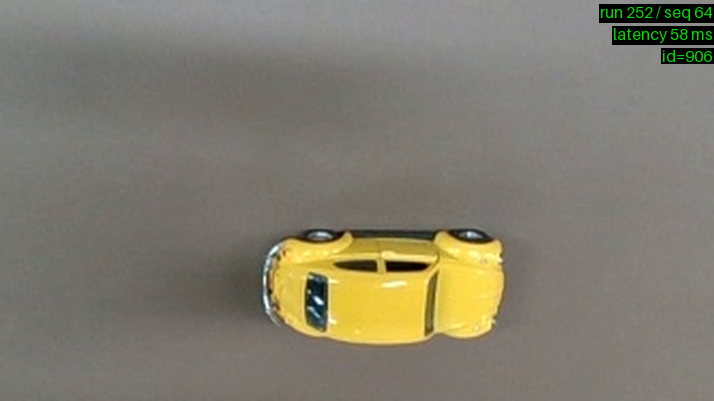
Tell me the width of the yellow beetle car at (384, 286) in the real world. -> Roughly 4.9 centimeters.
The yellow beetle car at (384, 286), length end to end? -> Looks like 10.8 centimeters.
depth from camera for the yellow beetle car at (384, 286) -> The yellow beetle car at (384, 286) sits about 35.5 centimeters away.
